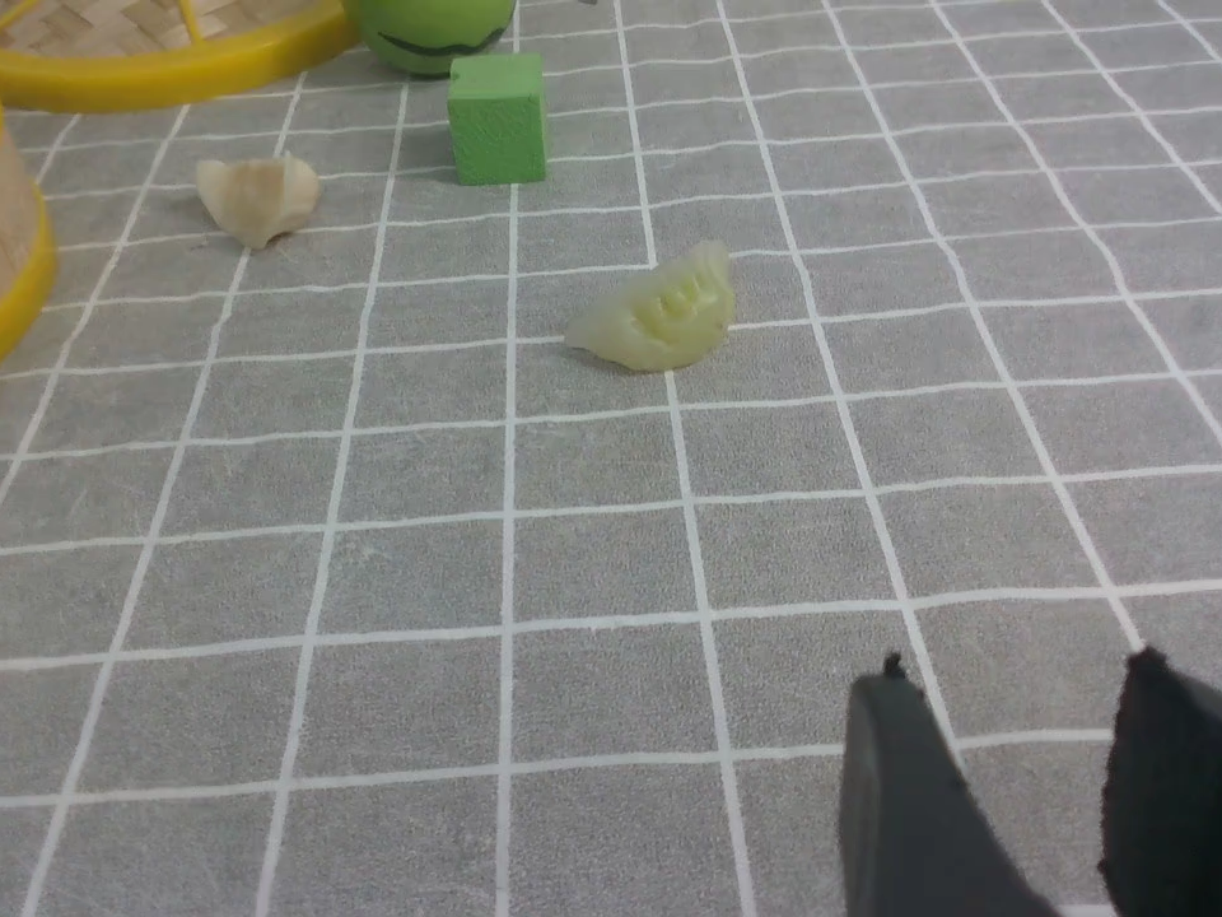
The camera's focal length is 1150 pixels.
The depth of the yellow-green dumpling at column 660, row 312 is fourteen inches.
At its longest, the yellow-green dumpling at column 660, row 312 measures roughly two inches.
